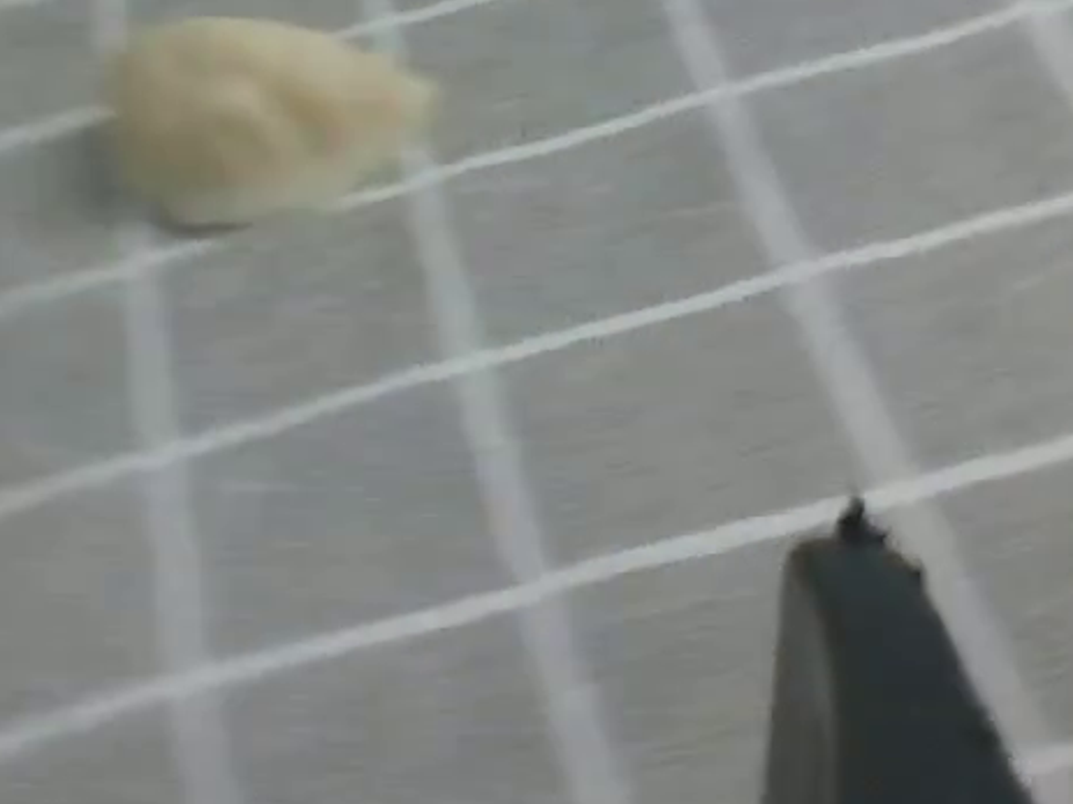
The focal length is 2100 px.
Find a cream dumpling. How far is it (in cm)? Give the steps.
Location: (263, 119)
Endpoints: (105, 123), (432, 123)
Apparent size = 432 − 105 = 327 px
True size ≈ 5.2 cm
Depth = focal length × true size / apparent size = 2100 × 5.2 / 327 = 33.4 cm
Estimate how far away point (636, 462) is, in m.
0.275
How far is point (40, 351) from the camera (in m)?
0.327
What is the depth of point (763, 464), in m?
0.269
